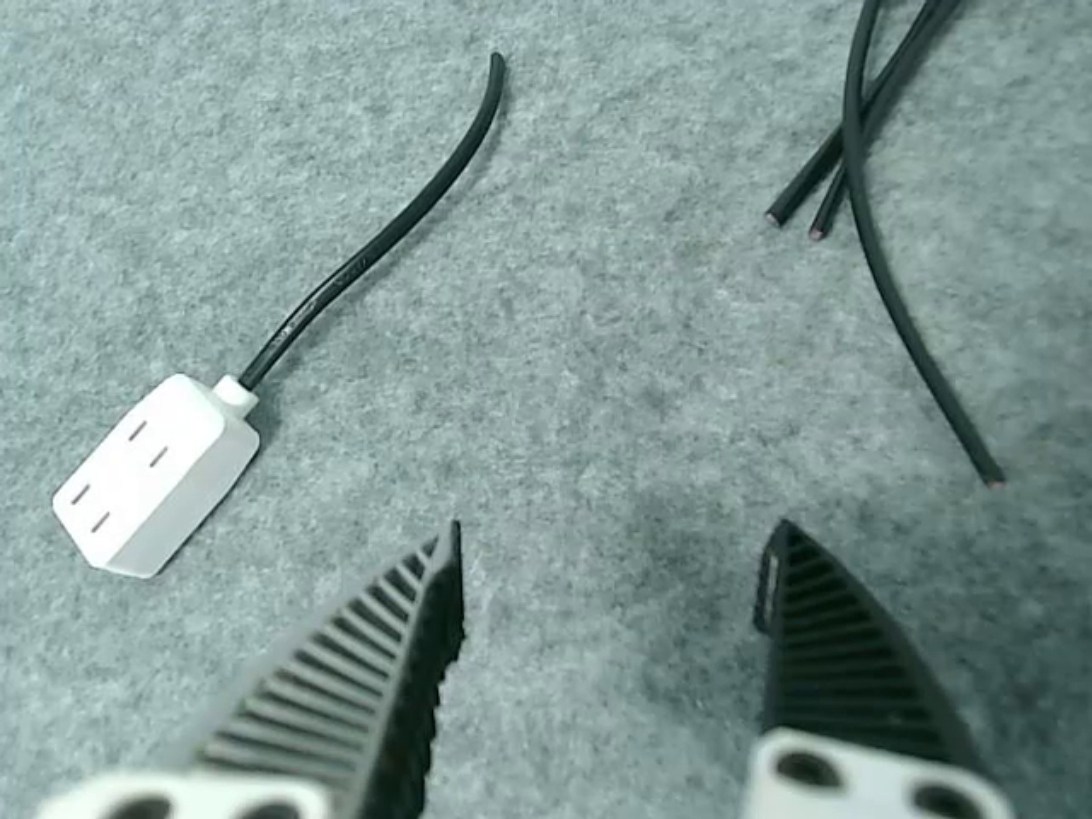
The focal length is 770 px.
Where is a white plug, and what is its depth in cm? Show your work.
Pixel: (183, 444)
Opposite edges: (84, 557), (238, 384)
Size in pixels = sqrt((238 - 84)^2 + (557 - 384)^2) = 232 px
Real size ≈ 5.7 cm
Depth = focal length * real size / size in pixels = 770 * 5.7 / 232 = 18.9 cm
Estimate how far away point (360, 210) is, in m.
0.23
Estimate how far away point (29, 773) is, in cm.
19.5
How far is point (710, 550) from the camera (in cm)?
16.2
